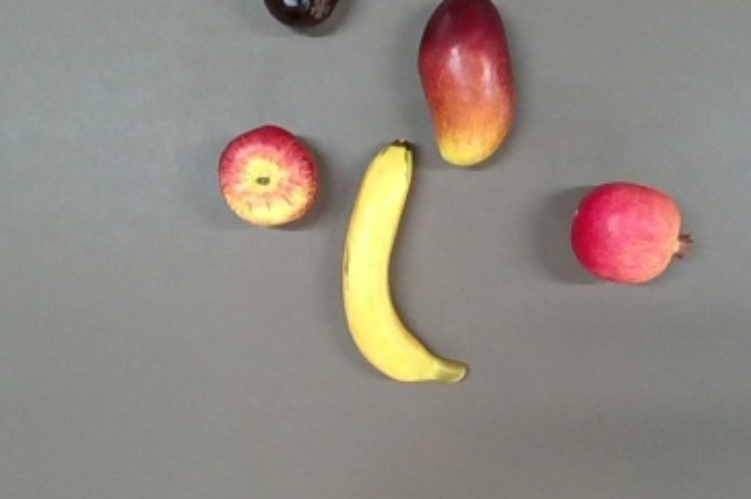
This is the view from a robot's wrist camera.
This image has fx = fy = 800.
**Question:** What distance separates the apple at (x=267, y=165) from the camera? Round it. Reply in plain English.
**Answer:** Estimated at 0.57 metres.

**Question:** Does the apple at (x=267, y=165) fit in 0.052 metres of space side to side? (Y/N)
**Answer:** N.

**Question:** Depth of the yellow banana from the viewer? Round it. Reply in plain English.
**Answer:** Estimated at 0.61 metres.

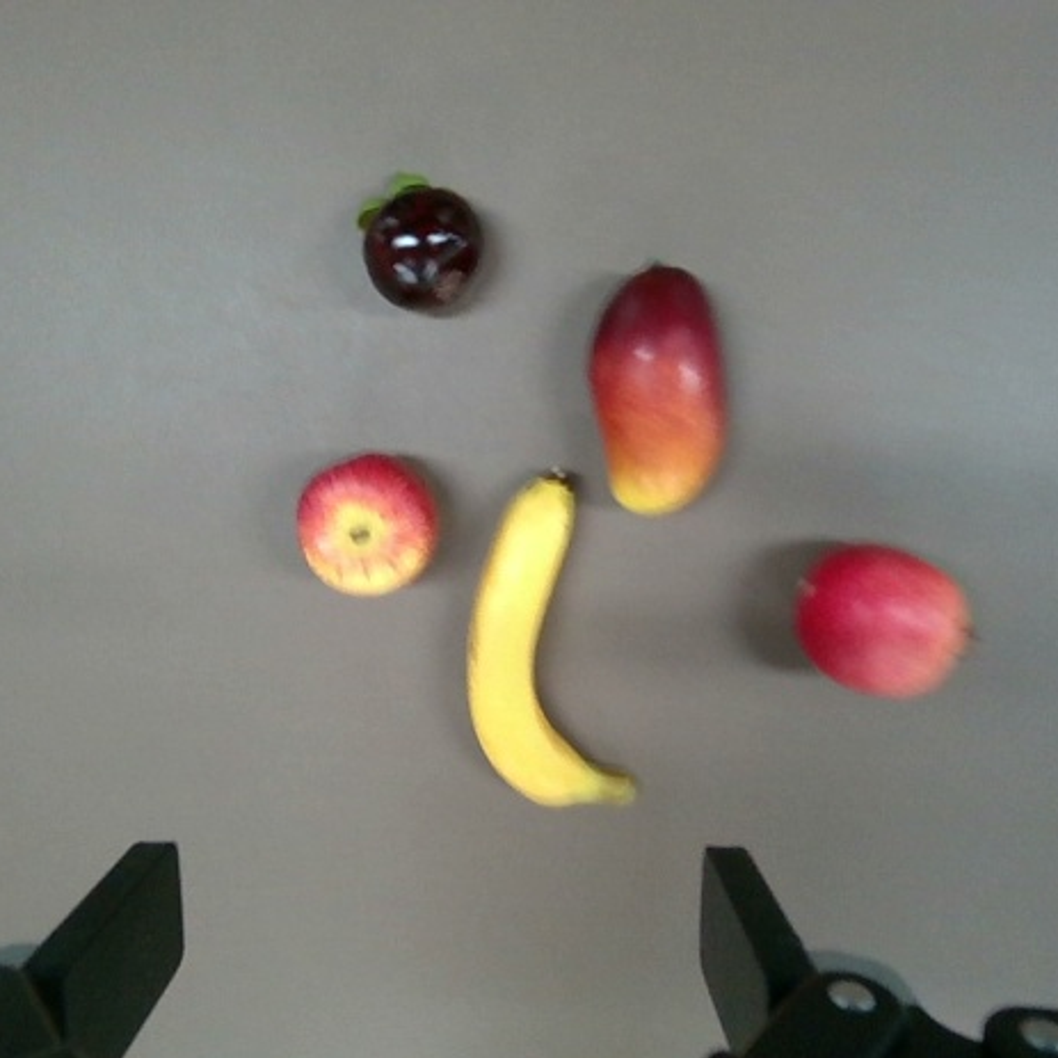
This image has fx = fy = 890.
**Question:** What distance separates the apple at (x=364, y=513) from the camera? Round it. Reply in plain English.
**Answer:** Estimated at 0.44 metres.

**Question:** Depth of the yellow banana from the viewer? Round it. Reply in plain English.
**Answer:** Estimated at 0.49 metres.

